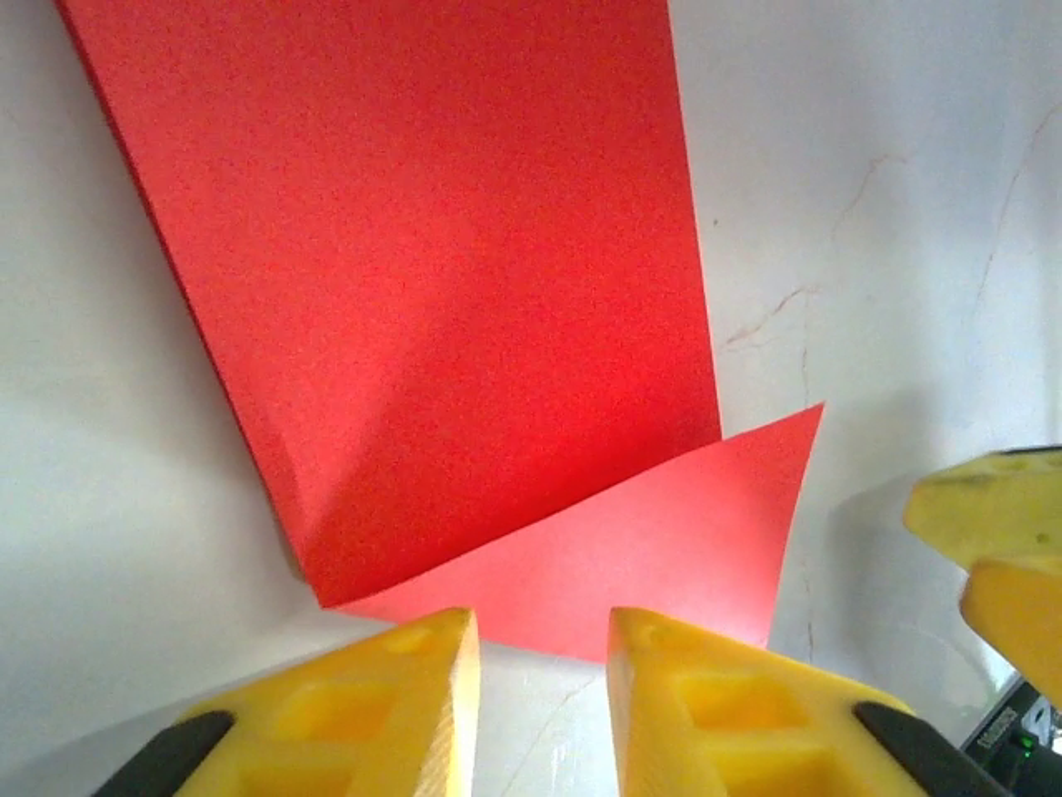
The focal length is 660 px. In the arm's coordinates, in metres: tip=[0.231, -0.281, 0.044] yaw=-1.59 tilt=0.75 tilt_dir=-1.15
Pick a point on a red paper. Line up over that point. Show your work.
Red paper: at (422, 206)
Spot straight below the gripper: (443, 581)
Offset right in the image ≈ -0.001 m
Offset up in the image ≈ 0.063 m
Image right, in the arm's axes = (cos(yaw), sin(yaw)) = (cos(-1.59), sin(-1.59)) = (-0.019, -1.000)
Image up, in the arm's axes = (-sin(yaw), cos(yaw)) = (1.000, -0.019)
Move = offset right · image right + offset up · image up = -0.001 · (-0.019, -1.000) + 0.063 · (1.000, -0.019) = (0.063, 0.000) m
Goal = tip + move = (0.231, -0.281) + (0.063, 0.000) = (0.294, -0.281) m
Distance to move = √(0.063² + 0.000²) = 0.063 m
Lined up already (within 0.02 m)? 0.063 ≥ 0.02, so no
